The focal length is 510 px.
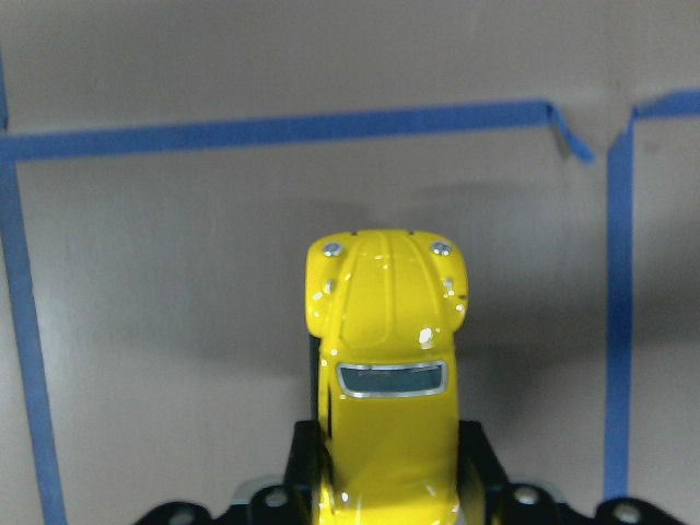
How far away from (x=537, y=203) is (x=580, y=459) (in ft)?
0.367

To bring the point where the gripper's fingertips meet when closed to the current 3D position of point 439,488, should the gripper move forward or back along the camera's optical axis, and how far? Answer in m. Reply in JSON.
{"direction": "back", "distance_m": 0.021}

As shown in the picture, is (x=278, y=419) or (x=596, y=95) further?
(x=278, y=419)

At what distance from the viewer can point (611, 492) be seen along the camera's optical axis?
219mm

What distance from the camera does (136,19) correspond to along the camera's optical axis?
0.639ft

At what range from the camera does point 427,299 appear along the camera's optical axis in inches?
5.53

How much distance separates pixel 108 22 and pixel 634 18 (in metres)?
0.202

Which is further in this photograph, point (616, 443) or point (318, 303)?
point (616, 443)

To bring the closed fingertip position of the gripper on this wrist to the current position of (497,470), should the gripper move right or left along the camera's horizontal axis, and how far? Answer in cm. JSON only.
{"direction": "right", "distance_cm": 2.4}

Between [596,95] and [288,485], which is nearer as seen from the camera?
[288,485]

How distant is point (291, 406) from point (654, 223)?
16.6cm

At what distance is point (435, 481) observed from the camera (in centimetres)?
13.9

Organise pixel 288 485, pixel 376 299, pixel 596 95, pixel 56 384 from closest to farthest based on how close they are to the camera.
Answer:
pixel 288 485, pixel 376 299, pixel 596 95, pixel 56 384

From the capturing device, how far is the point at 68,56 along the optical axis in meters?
0.197

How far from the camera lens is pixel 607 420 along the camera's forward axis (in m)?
0.214

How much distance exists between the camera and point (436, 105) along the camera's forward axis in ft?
0.647

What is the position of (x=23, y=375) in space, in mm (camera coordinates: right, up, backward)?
(-142, -49, -215)

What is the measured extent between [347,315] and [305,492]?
0.046 m

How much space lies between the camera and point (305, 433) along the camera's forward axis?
146mm

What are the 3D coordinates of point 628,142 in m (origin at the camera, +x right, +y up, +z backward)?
(0.107, 0.047, -0.198)

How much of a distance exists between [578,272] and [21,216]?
0.228 metres

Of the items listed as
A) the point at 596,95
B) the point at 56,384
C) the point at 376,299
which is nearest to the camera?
the point at 376,299

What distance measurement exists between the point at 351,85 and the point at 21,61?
13.0cm

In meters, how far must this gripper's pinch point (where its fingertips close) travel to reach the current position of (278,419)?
0.072

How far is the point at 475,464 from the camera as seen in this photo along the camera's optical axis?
13.2cm

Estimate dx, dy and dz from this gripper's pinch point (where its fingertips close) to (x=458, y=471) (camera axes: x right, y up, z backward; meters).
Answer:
(0.019, -0.004, 0.010)

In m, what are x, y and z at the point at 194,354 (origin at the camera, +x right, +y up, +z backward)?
(-0.068, -0.039, -0.213)
